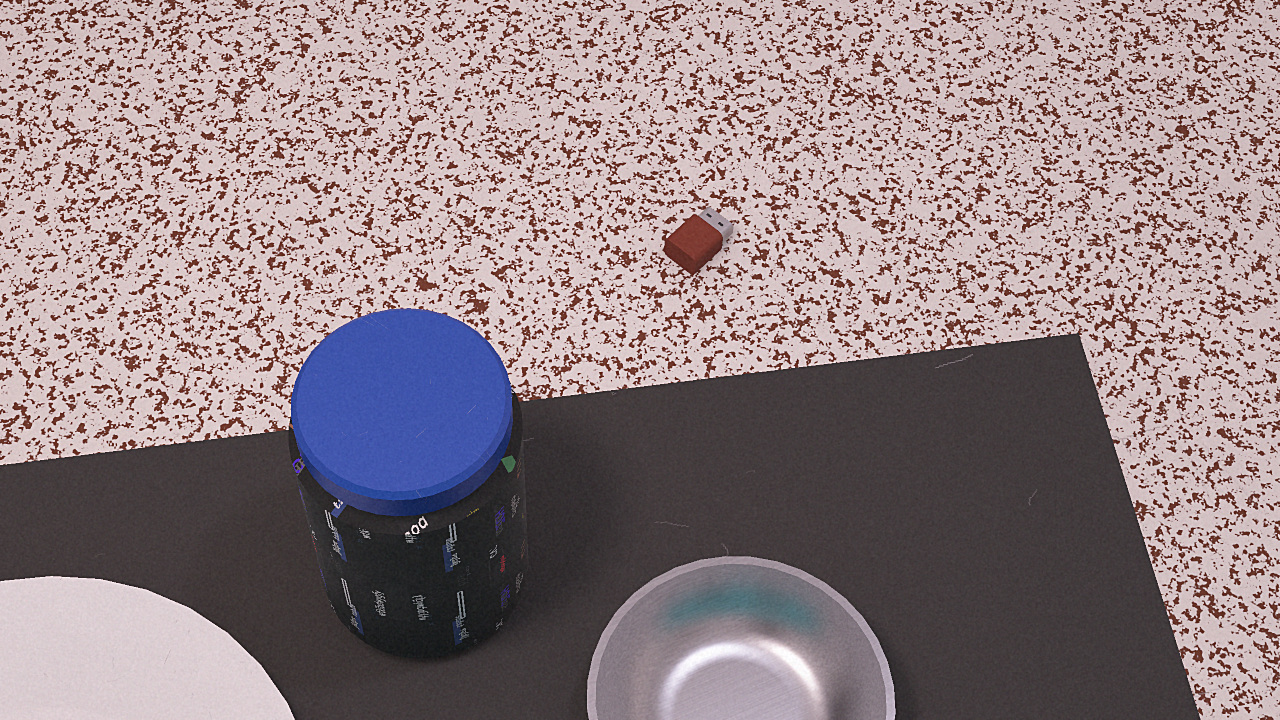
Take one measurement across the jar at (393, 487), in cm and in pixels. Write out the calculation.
Real size ≈ 7.2 cm
Endpoints: (304, 510), (523, 455)
Size in the image = sqrt((523 - 304)^2 + (510 - 455)^2) = 226 px
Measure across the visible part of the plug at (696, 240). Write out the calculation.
Real size ≈ 2.7 cm
Endpoints: (674, 261), (722, 217)
Size in the image = sqrt((722 - 674)^2 + (261 - 217)^2) = 65 px
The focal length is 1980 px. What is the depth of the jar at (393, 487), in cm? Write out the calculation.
Depth = focal length * real size / size in the image = 1980 * 7.2 / 226 = 63.1 cm
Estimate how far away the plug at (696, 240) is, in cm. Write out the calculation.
Depth = focal length * real size / size in the image = 1980 * 2.7 / 65 = 82.2 cm
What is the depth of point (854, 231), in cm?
81.1
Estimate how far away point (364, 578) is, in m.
0.65
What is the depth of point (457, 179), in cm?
81.8
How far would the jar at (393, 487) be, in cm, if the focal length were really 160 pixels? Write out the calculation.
Depth = focal length * real size / size in the image = 160 * 7.2 / 226 = 5.1 cm
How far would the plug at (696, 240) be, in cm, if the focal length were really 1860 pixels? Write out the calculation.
Depth = focal length * real size / size in the image = 1860 * 2.7 / 65 = 77.3 cm
